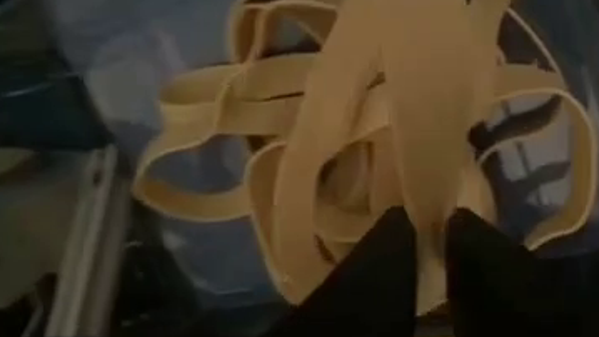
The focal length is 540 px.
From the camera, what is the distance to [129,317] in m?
0.29

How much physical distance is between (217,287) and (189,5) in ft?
0.47

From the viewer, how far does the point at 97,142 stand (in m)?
0.29

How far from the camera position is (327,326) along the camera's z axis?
6.1 centimetres

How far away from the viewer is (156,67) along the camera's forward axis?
0.851ft

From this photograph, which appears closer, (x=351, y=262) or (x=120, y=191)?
(x=351, y=262)

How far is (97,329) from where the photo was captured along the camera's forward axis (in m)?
0.27

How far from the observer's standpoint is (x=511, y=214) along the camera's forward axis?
0.20 m

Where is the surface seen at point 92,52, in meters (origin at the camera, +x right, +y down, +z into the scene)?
(-0.097, -0.056, 0.274)

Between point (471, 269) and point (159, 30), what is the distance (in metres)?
0.20

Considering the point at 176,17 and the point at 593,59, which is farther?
the point at 176,17

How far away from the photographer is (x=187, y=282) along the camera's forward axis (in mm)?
300

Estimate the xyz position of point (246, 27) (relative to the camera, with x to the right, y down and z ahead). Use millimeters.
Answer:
(-20, -54, 210)

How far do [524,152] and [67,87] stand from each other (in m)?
0.22

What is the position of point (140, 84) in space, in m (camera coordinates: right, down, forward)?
(-0.073, -0.040, 0.267)

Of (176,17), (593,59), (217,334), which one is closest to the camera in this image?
(593,59)

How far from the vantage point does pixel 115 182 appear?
0.965 feet

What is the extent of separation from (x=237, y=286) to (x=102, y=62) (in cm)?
12.8

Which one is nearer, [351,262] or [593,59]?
[351,262]

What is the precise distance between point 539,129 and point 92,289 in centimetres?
21.6

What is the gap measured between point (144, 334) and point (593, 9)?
250 mm

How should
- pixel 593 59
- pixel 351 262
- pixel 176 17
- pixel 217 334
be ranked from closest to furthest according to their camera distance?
1. pixel 351 262
2. pixel 593 59
3. pixel 176 17
4. pixel 217 334

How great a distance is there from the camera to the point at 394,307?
66mm
